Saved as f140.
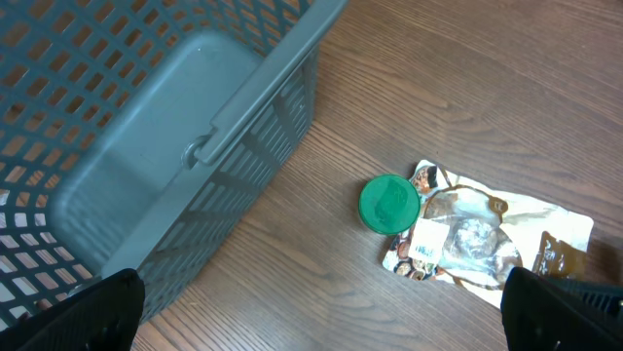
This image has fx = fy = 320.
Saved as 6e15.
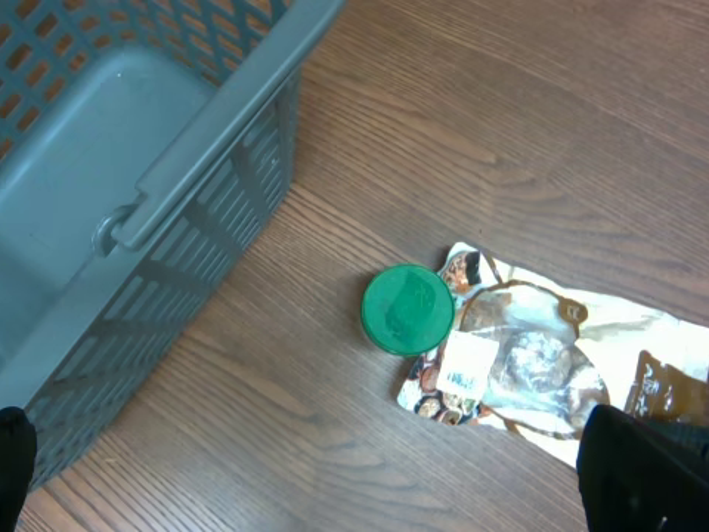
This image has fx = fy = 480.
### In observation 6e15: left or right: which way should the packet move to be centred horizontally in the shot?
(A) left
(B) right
(A)

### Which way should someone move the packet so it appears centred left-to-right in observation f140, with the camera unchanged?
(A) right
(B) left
(B)

